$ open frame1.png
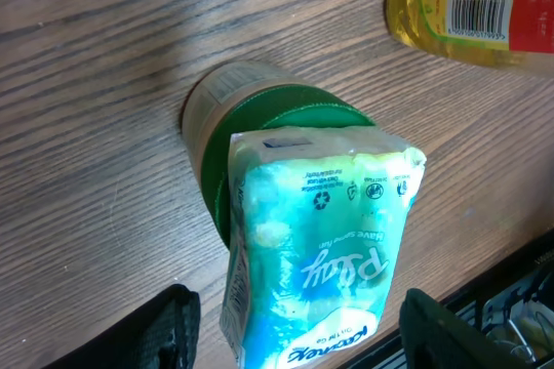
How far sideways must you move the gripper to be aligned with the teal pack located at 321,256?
right 0.7 cm

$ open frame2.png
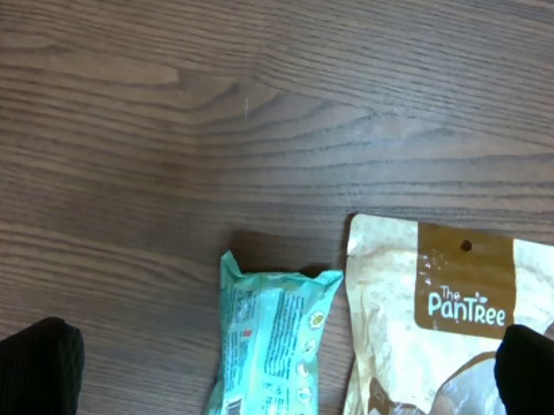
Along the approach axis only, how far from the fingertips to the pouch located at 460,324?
13.6 cm

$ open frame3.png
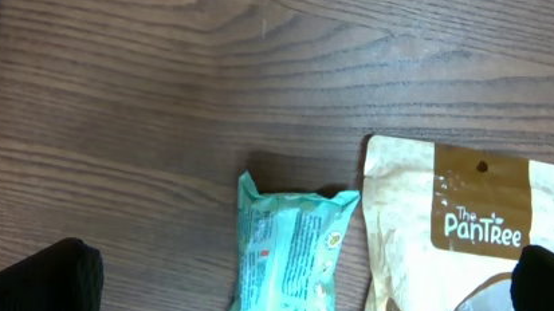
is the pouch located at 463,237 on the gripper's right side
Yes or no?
yes

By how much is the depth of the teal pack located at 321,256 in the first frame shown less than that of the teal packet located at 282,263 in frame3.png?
18.7 cm

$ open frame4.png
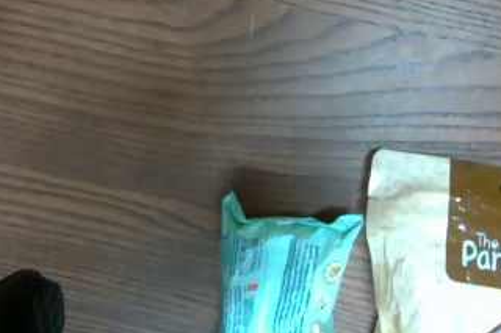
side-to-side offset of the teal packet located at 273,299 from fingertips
left 1.3 cm

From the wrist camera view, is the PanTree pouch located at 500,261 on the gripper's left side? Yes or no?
no

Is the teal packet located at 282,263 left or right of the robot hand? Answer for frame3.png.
left

